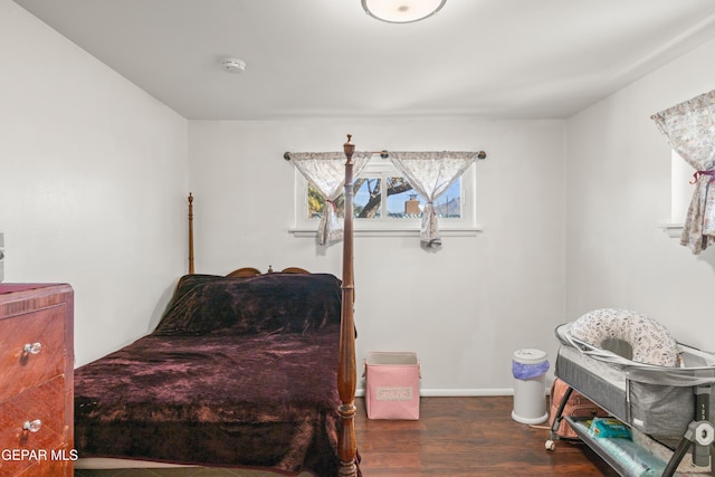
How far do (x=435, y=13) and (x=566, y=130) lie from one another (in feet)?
7.36

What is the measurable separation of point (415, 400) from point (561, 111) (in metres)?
2.56

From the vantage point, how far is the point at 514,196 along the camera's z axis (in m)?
3.47

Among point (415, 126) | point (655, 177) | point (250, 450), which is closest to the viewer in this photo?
point (250, 450)

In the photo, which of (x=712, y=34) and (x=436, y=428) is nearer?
(x=712, y=34)

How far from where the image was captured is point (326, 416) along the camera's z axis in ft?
5.34

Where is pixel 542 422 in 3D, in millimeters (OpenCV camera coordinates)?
(1344, 1340, 2898)

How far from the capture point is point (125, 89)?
2.58m

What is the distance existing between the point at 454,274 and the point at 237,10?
256 cm

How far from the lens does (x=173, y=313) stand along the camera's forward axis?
2.87m

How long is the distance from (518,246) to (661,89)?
1.52 m

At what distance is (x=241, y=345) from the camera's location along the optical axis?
2.47 meters

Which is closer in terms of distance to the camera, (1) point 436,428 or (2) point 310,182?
(1) point 436,428

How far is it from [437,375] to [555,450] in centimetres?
109

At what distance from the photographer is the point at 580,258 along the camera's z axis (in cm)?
325

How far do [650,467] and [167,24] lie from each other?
3.11 metres

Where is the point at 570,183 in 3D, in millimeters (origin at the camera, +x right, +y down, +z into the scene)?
(1812, -466, 3395)

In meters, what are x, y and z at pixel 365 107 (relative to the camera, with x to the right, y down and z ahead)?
(0.07, -1.04, 3.16)

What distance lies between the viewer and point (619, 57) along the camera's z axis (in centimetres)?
224

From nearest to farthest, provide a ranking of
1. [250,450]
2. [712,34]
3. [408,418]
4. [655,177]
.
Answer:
[250,450], [712,34], [655,177], [408,418]

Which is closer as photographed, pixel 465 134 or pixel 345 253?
pixel 345 253

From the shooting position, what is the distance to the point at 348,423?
1.59m

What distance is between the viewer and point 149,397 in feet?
5.59
